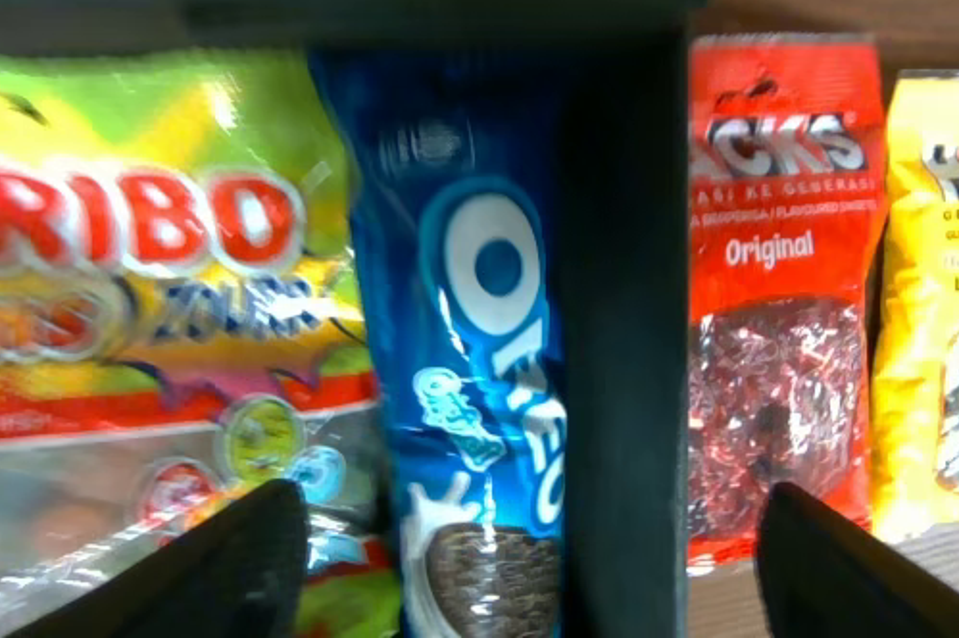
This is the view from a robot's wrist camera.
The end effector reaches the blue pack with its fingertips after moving 15 mm left, 49 mm up and 55 mm forward.
